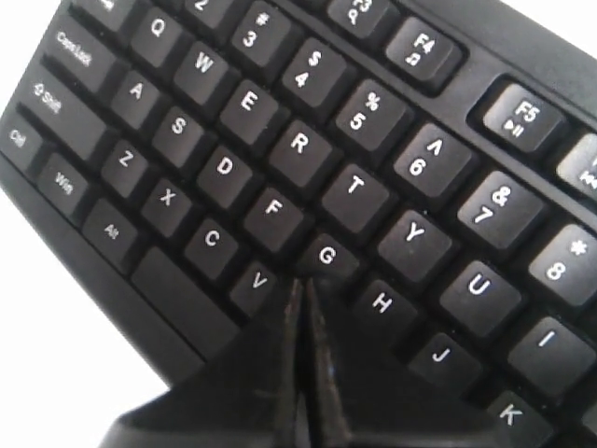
Is the keyboard at x=201, y=151 at a distance of less than 10 centimeters from the tips of the gripper fingers? yes
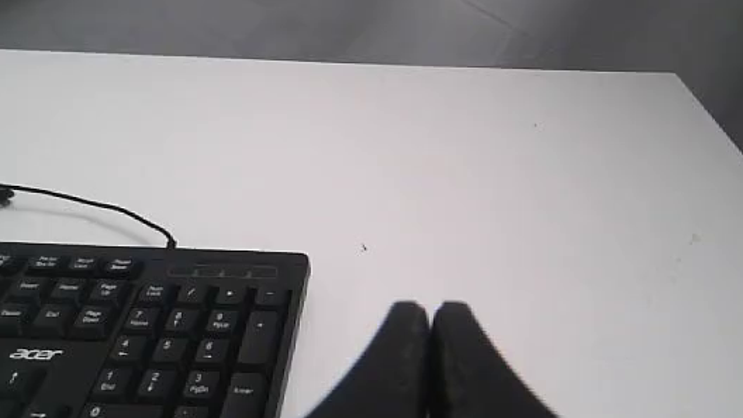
Is the keyboard at x=130, y=366 at a distance of less than 60 centimeters from the tips of the gripper fingers? yes
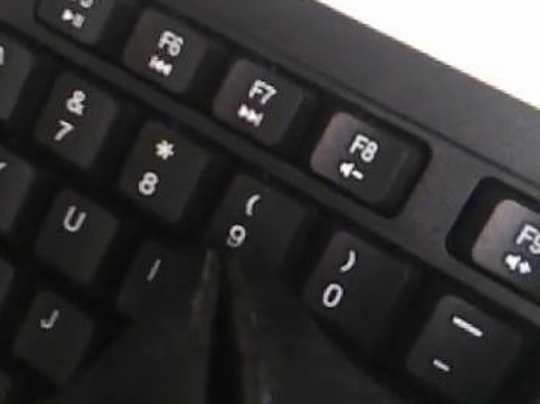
Is the keyboard at x=6, y=93 at a distance of less than 3 centimeters from the tips of the gripper fingers? no
